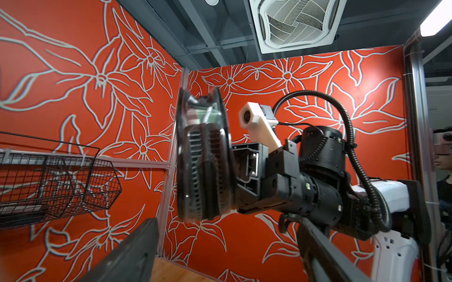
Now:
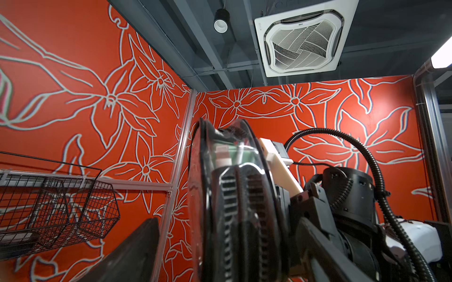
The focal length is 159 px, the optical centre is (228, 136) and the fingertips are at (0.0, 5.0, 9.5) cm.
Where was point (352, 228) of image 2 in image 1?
[322, 174]
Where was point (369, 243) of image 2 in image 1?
[336, 185]
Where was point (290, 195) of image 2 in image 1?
[269, 150]
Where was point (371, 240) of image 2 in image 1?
[338, 183]
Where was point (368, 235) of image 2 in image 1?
[336, 179]
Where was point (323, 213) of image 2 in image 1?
[290, 162]
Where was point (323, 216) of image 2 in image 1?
[289, 164]
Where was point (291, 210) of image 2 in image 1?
[267, 161]
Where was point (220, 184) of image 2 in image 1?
[188, 137]
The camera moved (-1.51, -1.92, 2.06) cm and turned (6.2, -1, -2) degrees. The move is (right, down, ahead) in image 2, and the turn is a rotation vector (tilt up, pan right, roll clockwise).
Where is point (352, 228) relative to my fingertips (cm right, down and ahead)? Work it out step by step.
In image 1: (322, 174)
Lens distortion: small, but non-square pixels can throw off triangulation
Depth ~ 16.8 cm
Right of the camera ~ 13.1 cm
Down from the camera ~ 9.1 cm
From the fingertips = (right, down, depth) - fingertips = (13.1, 9.1, 16.8) - (0.0, 5.0, 9.5) = (13.1, 4.1, 7.3) cm
If I closed now, would that point be between the fingertips? no
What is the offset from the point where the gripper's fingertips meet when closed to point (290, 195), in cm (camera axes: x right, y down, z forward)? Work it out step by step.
In image 1: (269, 150)
Lens distortion: small, but non-square pixels can throw off triangulation
Depth ~ 17.5 cm
Right of the camera ~ 6.8 cm
Down from the camera ~ 6.1 cm
From the fingertips = (right, down, depth) - fingertips = (6.8, 6.1, 17.5) - (0.0, 5.0, 9.5) = (6.8, 1.1, 8.0) cm
If I closed now, would that point be between the fingertips? no
